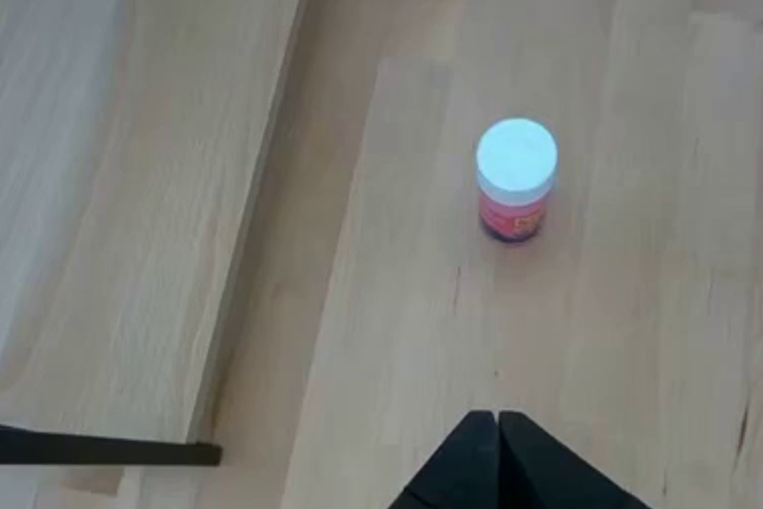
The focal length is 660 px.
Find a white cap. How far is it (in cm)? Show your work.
Location: (517, 154)
Endpoints: (516, 120), (516, 205)
Size in the image = 205 - 120 = 85 px
Physical size: about 4.1 cm
Depth = focal length * physical size / size in the image = 660 * 4.1 / 85 = 31.8 cm
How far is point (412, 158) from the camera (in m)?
0.403
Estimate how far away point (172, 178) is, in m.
0.361
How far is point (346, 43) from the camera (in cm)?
42.7
